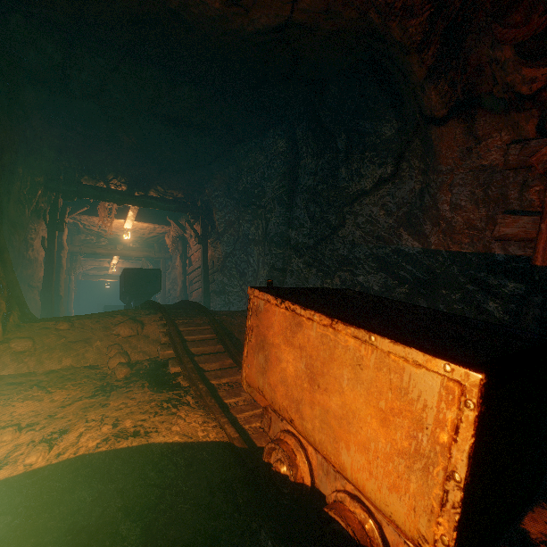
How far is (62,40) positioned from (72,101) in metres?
1.28

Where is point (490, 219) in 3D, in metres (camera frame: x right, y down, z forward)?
(2.52, -0.63, 3.33)

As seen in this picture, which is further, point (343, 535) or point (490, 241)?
point (490, 241)

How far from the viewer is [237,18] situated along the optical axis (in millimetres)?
3535

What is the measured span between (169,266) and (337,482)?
16241 millimetres

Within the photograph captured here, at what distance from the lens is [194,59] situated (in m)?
4.54

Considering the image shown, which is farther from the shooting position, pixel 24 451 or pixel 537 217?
pixel 537 217

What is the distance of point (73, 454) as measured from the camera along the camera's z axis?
2120mm

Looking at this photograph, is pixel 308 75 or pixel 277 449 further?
pixel 308 75

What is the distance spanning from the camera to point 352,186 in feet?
16.6

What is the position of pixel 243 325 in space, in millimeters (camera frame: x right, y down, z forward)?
(-539, 925, 5074)

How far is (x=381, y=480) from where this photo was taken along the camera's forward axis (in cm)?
111

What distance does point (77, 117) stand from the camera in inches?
250

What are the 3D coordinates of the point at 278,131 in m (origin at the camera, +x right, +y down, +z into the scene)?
(0.13, -3.49, 7.09)

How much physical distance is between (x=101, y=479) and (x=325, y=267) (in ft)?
14.9

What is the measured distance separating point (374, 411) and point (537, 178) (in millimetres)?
3183

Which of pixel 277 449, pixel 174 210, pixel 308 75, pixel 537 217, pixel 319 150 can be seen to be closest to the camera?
pixel 277 449

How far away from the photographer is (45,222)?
7567mm

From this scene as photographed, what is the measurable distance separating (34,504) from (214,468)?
1121mm

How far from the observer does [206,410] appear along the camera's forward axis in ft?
9.36

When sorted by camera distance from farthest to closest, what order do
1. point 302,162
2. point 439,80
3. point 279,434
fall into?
point 302,162, point 439,80, point 279,434

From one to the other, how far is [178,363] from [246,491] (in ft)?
6.64

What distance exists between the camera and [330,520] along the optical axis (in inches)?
59.2
